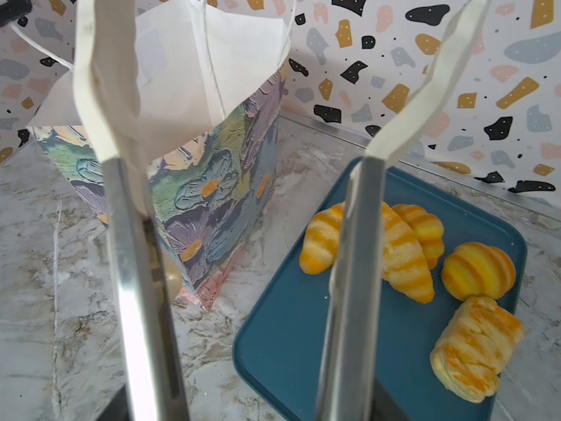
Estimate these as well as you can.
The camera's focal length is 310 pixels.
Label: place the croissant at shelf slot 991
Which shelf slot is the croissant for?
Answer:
Slot 991
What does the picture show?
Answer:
A gripper's two fingers reach over a marble-patterned surface with a floral gift bag and a blue tray holding several toy-like bread pieces.
to reach the paper bag located at x=213, y=189 do the jaws go right?
Answer:
no
How much farther forward along the tool axis is the dark-blue tray located at x=293, y=352 than the fingertips, in inches? Digits only.
Answer:
7.6
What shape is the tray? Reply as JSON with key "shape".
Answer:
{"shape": "rounded rectangle"}
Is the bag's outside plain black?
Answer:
No, it has a colorful floral pattern.
